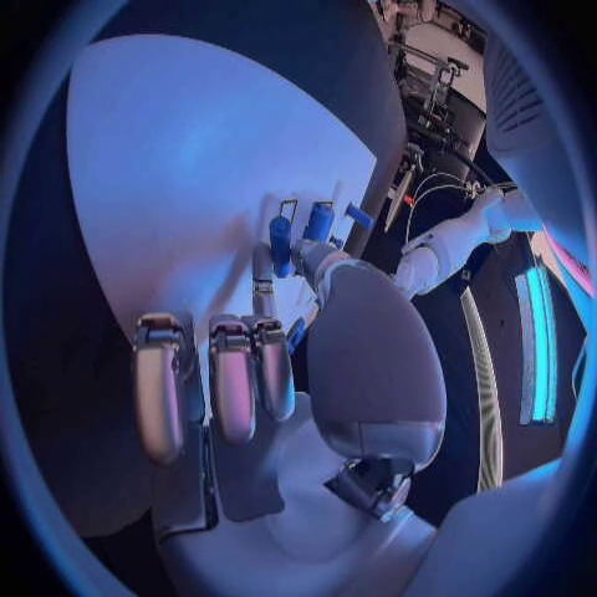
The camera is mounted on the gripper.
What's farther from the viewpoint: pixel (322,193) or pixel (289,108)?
pixel (322,193)
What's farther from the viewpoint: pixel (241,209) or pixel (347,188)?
pixel (347,188)
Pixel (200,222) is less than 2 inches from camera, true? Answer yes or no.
no
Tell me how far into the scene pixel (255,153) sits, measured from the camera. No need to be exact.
3 inches
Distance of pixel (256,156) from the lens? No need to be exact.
4 inches
